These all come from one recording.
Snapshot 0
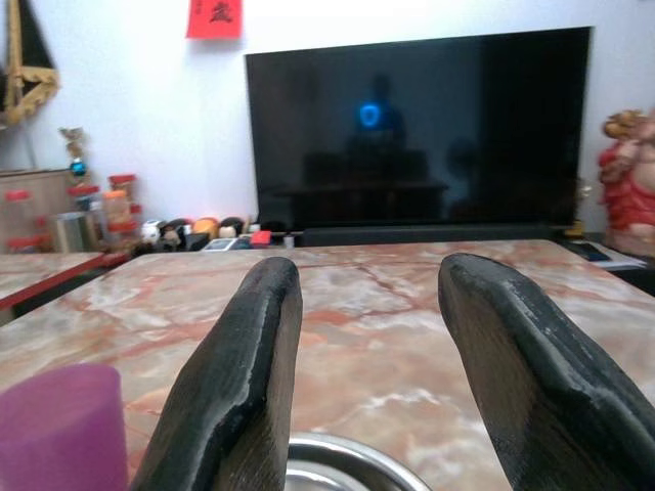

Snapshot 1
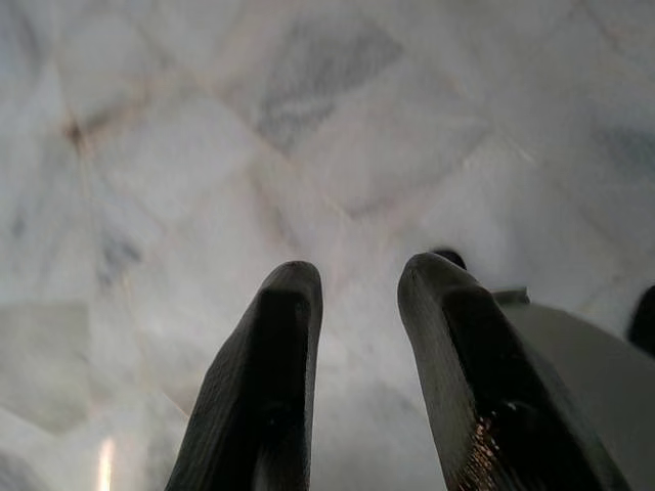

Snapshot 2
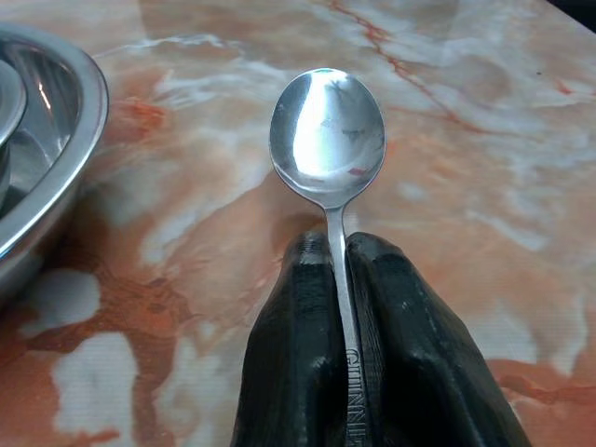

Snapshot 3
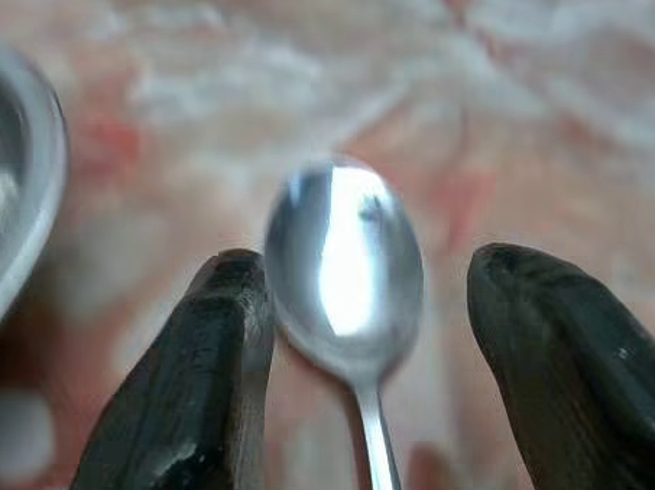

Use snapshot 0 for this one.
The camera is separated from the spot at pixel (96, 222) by 56.6 inches.
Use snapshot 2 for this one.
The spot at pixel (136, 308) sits 4.6 inches from the camera.
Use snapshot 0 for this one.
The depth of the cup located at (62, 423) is 8.4 inches.
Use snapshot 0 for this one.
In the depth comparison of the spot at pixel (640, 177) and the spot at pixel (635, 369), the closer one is the spot at pixel (635, 369).
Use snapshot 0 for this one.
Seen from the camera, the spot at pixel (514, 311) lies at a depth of 2.7 inches.
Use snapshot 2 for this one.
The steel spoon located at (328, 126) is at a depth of 5.2 inches.
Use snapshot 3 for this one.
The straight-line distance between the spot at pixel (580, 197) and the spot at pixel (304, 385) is 4.1 inches.
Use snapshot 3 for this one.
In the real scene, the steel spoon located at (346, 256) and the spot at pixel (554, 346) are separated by 3.0 inches, point to point.
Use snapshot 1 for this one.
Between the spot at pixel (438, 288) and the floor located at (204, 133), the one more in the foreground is the spot at pixel (438, 288).
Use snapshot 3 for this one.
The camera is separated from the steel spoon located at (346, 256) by 5.7 inches.
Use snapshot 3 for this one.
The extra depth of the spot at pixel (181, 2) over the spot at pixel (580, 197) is 3.6 inches.
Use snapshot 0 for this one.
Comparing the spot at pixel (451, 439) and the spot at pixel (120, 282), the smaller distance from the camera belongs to the spot at pixel (451, 439).
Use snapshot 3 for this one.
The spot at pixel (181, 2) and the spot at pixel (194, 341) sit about 9.6 inches from each other.
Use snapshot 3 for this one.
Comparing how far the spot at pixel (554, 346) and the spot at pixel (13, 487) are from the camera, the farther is the spot at pixel (13, 487).
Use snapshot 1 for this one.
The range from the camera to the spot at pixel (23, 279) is 32.2 inches.
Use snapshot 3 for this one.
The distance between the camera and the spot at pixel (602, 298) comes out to 2.9 inches.
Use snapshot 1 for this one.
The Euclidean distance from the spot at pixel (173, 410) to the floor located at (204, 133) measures 19.5 inches.
